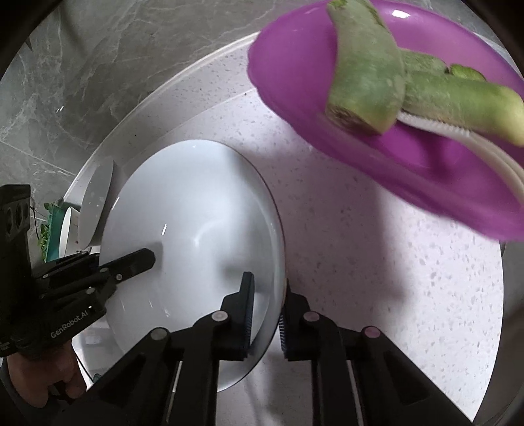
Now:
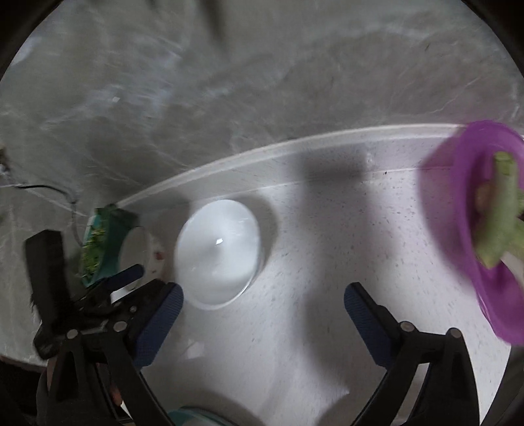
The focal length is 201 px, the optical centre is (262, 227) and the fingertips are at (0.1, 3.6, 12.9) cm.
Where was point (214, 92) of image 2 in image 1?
[85, 78]
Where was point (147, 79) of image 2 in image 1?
[50, 84]
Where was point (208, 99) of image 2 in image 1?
[84, 84]
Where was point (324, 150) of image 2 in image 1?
[170, 91]
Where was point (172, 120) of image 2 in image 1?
[70, 108]
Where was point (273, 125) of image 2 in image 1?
[131, 87]
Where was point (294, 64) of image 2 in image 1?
[121, 36]
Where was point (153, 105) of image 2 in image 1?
[57, 100]
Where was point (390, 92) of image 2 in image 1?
[203, 18]
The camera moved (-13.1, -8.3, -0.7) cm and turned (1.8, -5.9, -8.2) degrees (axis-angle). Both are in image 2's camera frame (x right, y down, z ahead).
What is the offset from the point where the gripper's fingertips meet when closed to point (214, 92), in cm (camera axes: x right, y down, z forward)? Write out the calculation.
Match in image 1: (85, 78)
Lens distortion: too large to triangulate
Depth by eye ≈ 14.9 cm
Right of the camera ≈ -4.4 cm
Down from the camera ≈ -12.2 cm
From the fingertips = (right, down, depth) − fingertips = (-4.4, -12.2, 14.9) − (0.1, 3.6, 12.9) = (-4.5, -15.8, 2.0) cm
Is that point where the fingertips would close? no
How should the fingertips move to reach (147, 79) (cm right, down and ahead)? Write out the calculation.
Match in image 1: (50, 84)
Lens distortion: too large to triangulate
Depth by eye ≈ 12.4 cm
Right of the camera ≈ -10.5 cm
Down from the camera ≈ -13.5 cm
From the fingertips = (right, down, depth) − fingertips = (-10.5, -13.5, 12.4) − (0.1, 3.6, 12.9) = (-10.6, -17.1, -0.5) cm
Is that point where the fingertips would close? no
